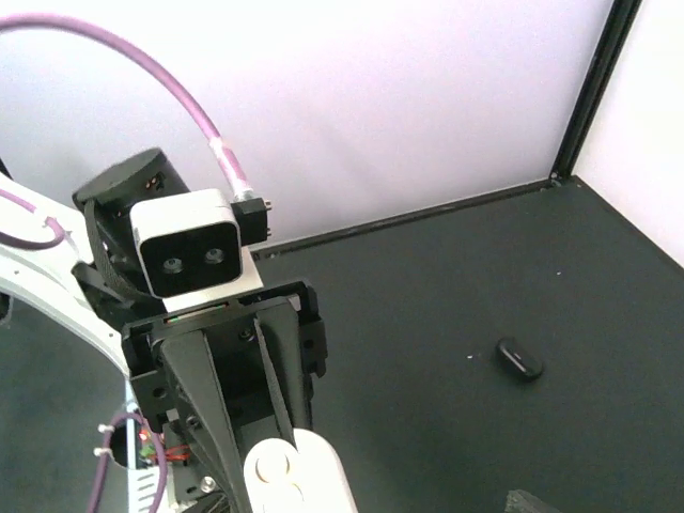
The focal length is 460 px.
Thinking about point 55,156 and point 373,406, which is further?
point 55,156

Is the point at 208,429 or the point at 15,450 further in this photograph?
the point at 15,450

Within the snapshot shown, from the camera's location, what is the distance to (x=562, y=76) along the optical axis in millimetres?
788

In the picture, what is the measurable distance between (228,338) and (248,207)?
6.7 cm

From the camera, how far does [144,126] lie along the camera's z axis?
63.9 cm

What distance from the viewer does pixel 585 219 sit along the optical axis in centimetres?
80.9

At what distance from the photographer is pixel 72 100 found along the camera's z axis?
590 mm

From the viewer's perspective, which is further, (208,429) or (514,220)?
(514,220)

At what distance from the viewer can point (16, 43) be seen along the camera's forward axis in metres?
0.535

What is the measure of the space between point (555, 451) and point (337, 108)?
54.5 centimetres

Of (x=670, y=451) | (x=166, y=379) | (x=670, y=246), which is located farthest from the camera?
(x=670, y=246)

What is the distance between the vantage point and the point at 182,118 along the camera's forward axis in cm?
64.6

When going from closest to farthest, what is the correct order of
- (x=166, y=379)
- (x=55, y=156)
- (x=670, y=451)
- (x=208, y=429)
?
(x=208, y=429) → (x=166, y=379) → (x=670, y=451) → (x=55, y=156)

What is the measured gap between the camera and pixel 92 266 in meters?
0.352

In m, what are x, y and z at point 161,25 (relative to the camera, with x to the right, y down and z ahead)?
(-0.213, -0.274, 0.552)

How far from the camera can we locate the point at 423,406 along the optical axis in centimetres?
56.9

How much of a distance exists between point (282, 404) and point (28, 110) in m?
0.580

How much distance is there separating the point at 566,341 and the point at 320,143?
46.6 centimetres

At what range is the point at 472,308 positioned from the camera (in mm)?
675

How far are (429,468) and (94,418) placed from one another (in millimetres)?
403

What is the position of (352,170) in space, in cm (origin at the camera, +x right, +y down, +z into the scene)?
(1.8, -14.5, 78.4)

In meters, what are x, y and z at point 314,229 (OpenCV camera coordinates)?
(-0.048, -0.049, 0.845)

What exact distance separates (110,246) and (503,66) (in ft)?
2.213
